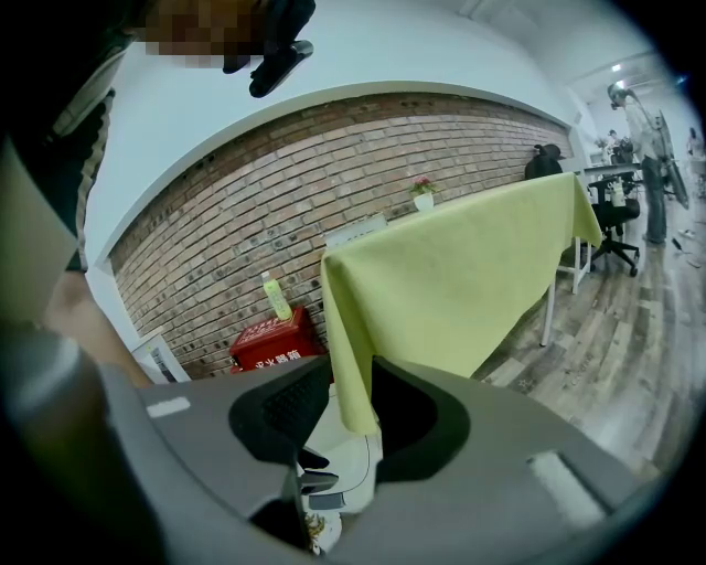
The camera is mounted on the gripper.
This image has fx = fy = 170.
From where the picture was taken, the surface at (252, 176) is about 65.1cm away.
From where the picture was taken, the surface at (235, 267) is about 71.9cm away.
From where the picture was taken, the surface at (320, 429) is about 31.2cm away.
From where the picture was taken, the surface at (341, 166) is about 70.0cm away.
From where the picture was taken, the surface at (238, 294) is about 74.4cm away.
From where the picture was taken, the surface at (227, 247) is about 69.7cm away.
